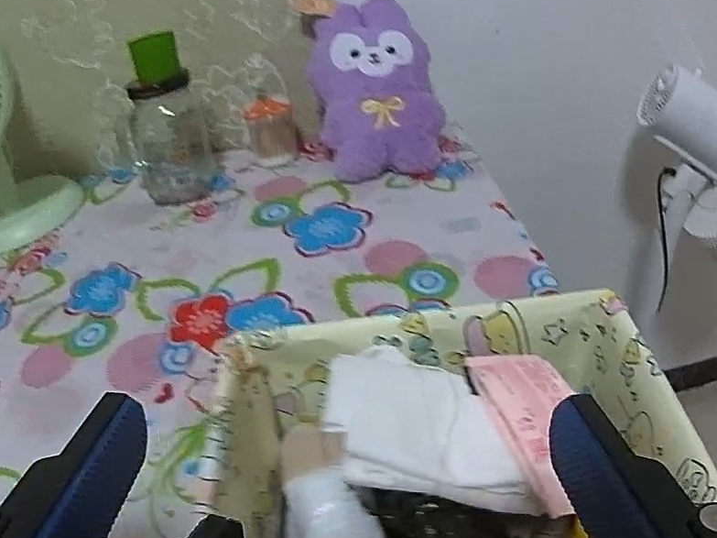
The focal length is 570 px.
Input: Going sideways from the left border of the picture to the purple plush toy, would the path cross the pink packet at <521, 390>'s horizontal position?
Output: no
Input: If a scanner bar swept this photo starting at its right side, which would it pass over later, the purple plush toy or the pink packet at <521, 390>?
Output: the purple plush toy
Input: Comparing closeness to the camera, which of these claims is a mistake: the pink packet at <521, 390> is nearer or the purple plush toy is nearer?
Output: the purple plush toy is nearer
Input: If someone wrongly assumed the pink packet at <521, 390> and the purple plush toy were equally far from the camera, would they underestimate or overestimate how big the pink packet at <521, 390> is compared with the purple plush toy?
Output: overestimate
